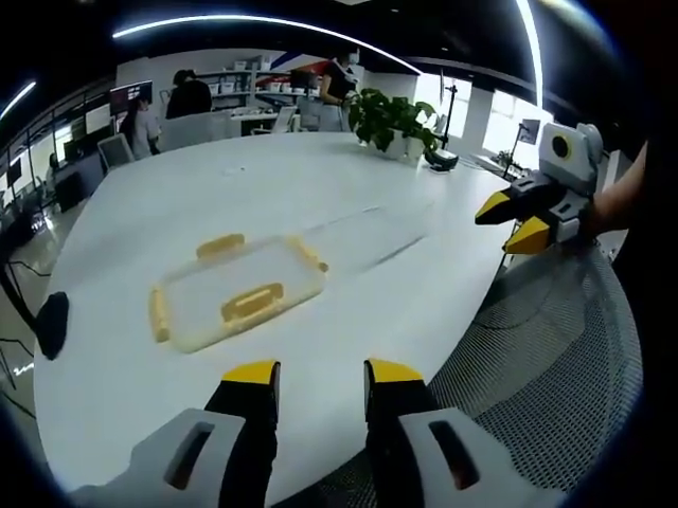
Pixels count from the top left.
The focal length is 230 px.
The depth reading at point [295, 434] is 12.2 centimeters.
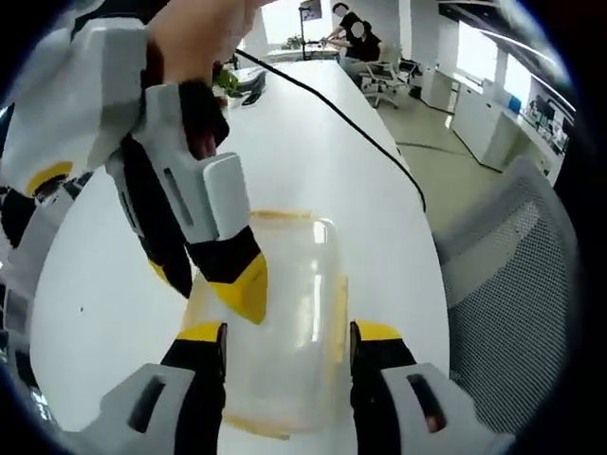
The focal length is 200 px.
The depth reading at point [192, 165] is 6.2 centimeters.
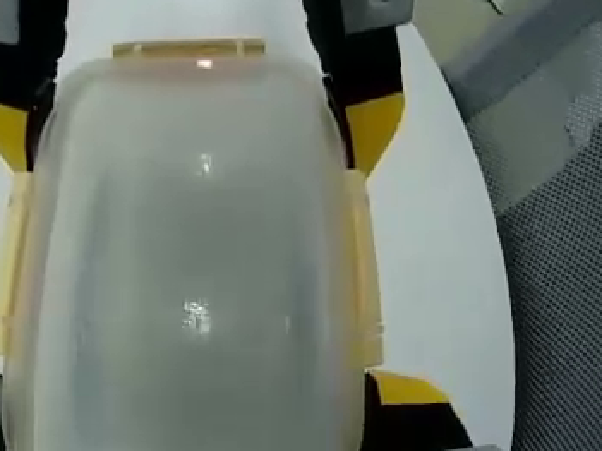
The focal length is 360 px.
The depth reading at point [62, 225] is 11.8 centimeters.
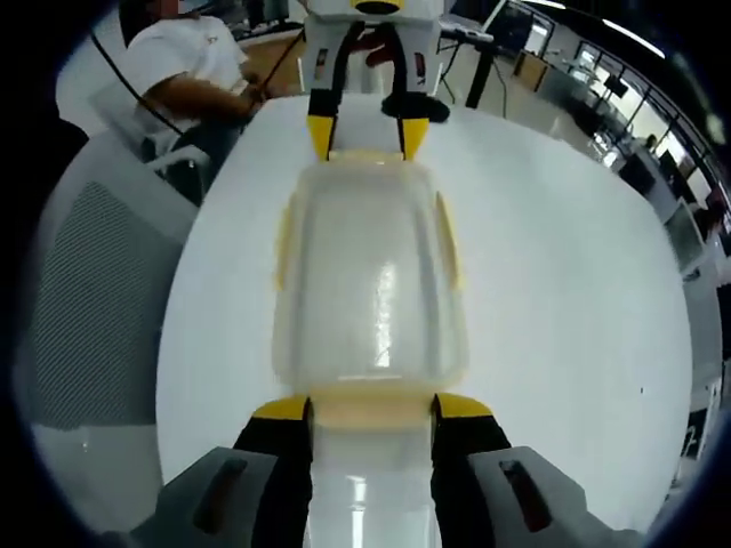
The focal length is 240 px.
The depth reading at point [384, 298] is 16.5 centimeters.
